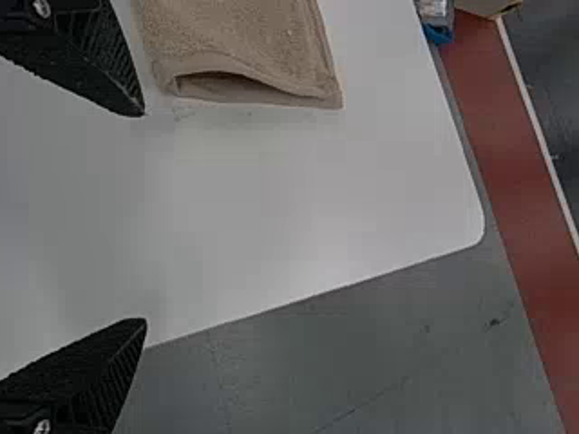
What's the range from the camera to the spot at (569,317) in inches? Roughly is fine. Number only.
84
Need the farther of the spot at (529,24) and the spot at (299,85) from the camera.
spot at (529,24)
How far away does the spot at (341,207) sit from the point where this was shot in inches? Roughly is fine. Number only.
13
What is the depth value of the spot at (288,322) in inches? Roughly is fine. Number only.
48
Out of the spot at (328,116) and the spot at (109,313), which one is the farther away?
spot at (328,116)
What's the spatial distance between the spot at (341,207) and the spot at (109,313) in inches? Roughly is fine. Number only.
7
